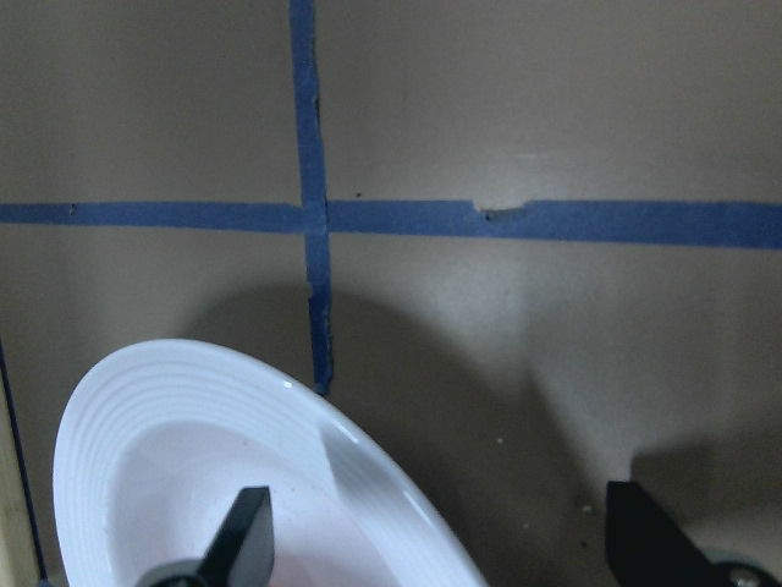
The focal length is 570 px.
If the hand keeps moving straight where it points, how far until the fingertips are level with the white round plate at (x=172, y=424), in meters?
Around 0.036 m.
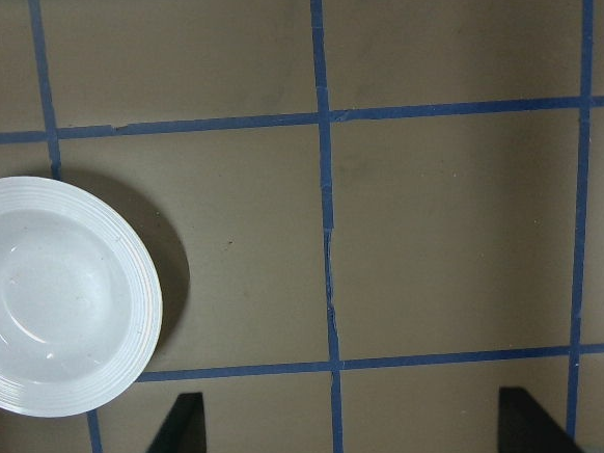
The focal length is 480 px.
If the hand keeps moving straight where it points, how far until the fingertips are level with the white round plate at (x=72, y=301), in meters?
Around 0.290 m.
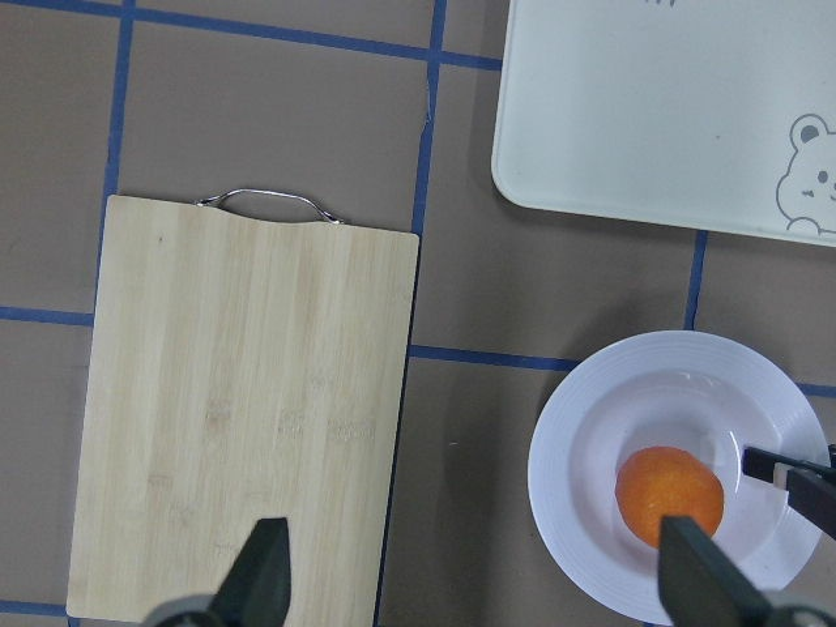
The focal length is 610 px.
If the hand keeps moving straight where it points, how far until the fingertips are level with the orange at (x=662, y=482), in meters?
Around 0.279 m.
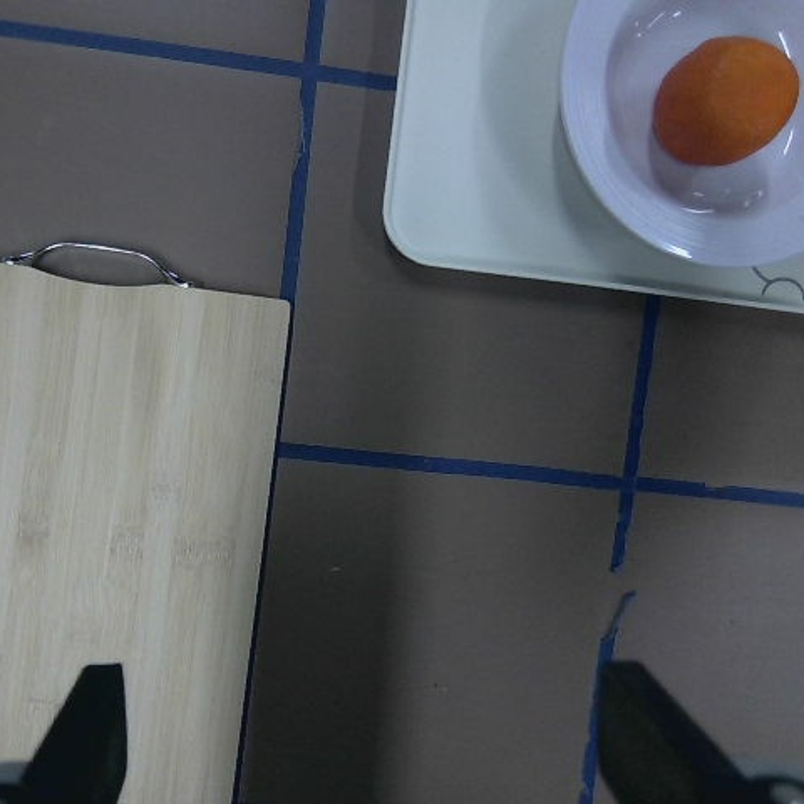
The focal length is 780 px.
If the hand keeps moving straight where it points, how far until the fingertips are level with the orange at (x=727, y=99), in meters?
Around 0.305 m.
